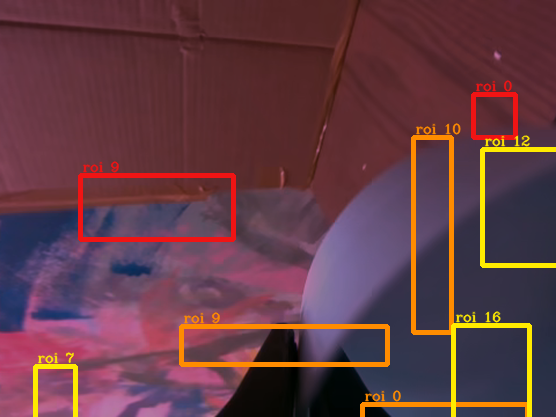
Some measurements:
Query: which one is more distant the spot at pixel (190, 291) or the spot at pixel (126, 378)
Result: the spot at pixel (126, 378)
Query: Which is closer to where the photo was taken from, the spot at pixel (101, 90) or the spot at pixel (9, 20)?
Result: the spot at pixel (9, 20)
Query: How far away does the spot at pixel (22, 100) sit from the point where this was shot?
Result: 39.2 centimetres
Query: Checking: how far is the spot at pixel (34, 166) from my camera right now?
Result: 44.4 centimetres
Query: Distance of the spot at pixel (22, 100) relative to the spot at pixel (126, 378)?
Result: 68.6 centimetres
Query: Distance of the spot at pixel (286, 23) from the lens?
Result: 40.5 centimetres
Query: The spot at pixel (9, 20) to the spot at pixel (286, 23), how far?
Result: 25.5 centimetres
